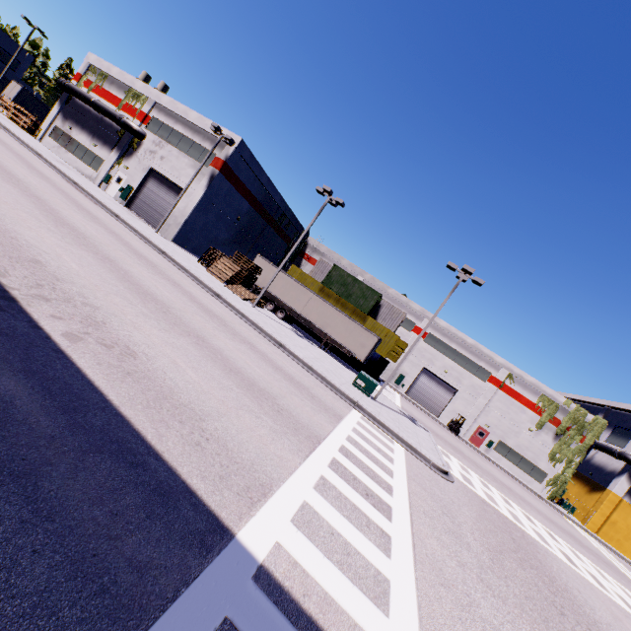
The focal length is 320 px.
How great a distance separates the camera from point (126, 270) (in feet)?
38.9

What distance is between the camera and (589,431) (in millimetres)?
36312

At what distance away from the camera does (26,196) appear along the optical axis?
39.9 feet

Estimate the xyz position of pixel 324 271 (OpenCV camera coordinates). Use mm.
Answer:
(1140, -5341, 38406)

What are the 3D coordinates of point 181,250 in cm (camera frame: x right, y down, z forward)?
(-1122, -542, 2650)

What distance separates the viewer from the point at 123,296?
30.4 ft

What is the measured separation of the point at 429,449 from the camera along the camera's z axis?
1702 cm

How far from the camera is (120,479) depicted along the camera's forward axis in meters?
3.77

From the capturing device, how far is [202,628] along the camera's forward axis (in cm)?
292

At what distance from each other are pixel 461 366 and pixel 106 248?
40.4 meters

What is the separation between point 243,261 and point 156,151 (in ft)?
50.3

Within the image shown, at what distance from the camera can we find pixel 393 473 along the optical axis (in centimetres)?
1043

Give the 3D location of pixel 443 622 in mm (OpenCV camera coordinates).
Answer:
(2104, 5061, 5199)

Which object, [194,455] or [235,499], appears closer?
[235,499]

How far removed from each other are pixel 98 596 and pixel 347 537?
13.6 ft

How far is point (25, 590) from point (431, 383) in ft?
143

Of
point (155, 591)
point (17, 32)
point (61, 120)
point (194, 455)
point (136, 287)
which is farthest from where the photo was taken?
point (17, 32)

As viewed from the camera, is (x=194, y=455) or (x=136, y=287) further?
(x=136, y=287)

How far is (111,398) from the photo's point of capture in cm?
495

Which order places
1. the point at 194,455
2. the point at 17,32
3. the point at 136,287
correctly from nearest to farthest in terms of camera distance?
1. the point at 194,455
2. the point at 136,287
3. the point at 17,32

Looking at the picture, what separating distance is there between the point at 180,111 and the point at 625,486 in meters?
60.6

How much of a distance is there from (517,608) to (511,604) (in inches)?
7.0

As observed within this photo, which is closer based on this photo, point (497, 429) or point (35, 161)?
point (35, 161)
